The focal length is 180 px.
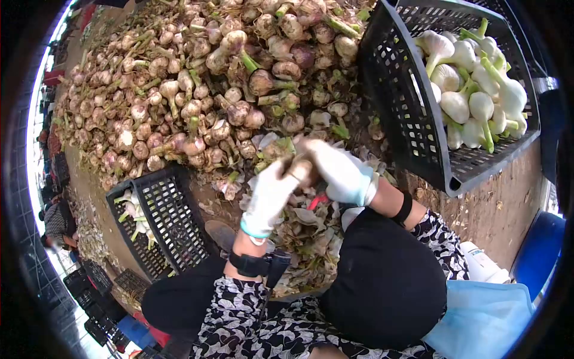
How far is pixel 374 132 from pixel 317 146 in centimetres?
24.0

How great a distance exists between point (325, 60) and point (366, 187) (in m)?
0.286

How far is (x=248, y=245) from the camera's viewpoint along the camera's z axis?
0.831ft

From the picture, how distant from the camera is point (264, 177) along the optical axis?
28.7 cm

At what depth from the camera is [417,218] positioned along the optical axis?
250 mm

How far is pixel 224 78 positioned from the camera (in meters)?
0.456

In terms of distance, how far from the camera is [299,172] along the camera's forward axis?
0.871ft

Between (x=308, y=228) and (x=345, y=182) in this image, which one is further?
(x=308, y=228)

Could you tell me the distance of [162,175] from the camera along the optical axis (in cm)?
46.5

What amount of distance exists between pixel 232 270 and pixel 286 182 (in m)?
0.165

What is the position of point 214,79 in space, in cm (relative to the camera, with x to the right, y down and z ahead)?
(-21.4, -26.4, 44.3)

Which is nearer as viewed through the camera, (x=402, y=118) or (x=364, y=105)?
(x=402, y=118)

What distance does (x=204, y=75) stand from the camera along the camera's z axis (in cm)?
41.6

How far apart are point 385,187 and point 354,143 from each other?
24.3 cm

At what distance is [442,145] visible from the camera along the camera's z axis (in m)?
0.167

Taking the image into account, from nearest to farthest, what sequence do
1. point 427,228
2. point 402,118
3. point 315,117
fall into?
point 427,228, point 402,118, point 315,117

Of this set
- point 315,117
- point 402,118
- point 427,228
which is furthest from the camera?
point 315,117

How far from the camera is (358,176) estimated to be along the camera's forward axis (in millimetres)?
262

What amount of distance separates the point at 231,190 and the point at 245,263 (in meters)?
0.329

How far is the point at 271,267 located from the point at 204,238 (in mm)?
441

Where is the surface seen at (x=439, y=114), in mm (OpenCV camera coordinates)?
(181, -71, 160)

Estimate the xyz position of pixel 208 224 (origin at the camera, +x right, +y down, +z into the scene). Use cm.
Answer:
(-27.5, 17.8, 56.5)
